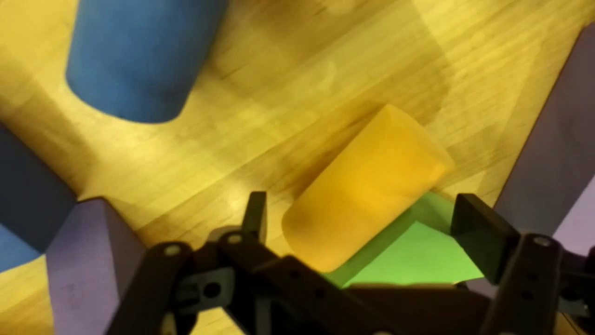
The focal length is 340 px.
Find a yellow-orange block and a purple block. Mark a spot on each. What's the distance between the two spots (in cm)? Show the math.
Yellow-orange block: pixel (391, 164), depth ≈ 13.9 cm
Purple block: pixel (95, 250), depth ≈ 17.3 cm
Difference in the image plane ≈ 14.7 cm
Depth difference = 17.3 - 13.9 = 3.4 cm
Distance = √(difference in the image plane² + depth difference²) = √(14.7² + 3.4²) = 15.1 cm
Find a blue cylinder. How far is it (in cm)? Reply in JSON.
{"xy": [141, 38], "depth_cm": 10.0}
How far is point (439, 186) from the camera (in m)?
0.196
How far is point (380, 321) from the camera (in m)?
0.072
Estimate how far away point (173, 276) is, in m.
0.094
